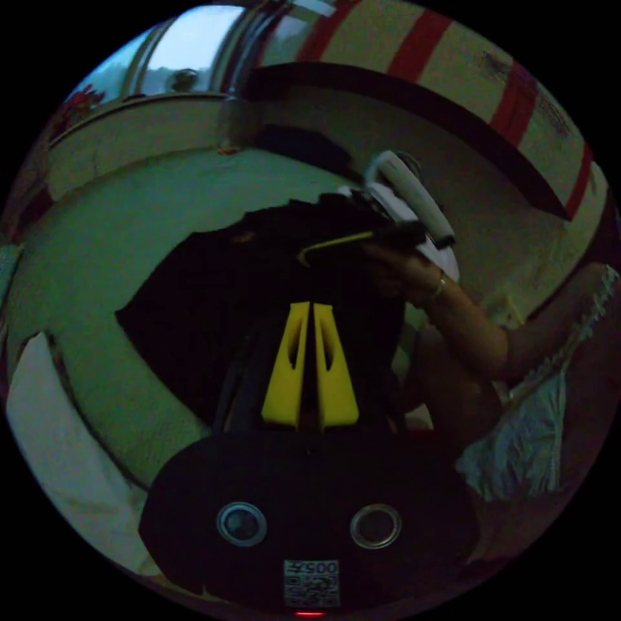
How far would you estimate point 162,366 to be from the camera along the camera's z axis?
0.22 metres

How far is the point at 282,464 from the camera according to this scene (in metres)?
0.04
